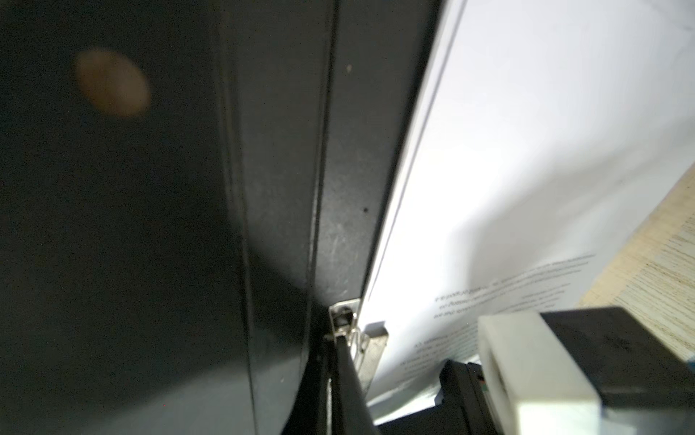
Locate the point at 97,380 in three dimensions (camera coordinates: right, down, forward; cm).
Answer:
(-6.4, 4.2, 6.5)

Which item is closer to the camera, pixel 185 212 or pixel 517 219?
pixel 185 212

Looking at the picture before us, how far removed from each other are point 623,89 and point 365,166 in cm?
9.0

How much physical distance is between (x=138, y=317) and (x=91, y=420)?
0.133ft

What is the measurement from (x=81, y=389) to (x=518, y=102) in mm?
138

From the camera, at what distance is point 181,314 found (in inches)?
2.57

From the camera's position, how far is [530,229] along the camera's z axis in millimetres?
102

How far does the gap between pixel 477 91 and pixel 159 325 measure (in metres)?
0.10

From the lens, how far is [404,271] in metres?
0.09

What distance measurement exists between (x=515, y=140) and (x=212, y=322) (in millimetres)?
103

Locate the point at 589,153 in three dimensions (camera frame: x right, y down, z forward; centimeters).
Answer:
(9.3, -2.0, 8.8)

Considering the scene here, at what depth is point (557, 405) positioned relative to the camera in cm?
7.0

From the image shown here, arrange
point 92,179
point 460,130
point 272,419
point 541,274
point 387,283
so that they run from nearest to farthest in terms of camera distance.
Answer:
point 92,179 < point 460,130 < point 387,283 < point 272,419 < point 541,274

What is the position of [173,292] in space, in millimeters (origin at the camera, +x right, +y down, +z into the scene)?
(-41, 19, 61)

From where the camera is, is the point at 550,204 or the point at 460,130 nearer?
the point at 460,130

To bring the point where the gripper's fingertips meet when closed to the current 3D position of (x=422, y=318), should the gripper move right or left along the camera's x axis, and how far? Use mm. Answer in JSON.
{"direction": "right", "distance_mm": 40}

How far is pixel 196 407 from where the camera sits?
8.6 centimetres

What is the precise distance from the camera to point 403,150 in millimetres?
65

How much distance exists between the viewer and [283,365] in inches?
3.68

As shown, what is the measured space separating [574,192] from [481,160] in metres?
0.06

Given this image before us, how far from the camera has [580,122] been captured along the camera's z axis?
78mm

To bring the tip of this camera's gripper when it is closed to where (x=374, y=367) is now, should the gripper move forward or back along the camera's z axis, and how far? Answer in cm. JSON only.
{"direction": "forward", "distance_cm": 1.9}

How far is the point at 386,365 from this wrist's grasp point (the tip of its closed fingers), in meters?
0.04

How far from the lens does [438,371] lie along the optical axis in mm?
156

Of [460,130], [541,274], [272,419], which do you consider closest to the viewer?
[460,130]

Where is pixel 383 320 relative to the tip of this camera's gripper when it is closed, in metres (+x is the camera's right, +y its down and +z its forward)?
(0.020, -0.009, 0.006)
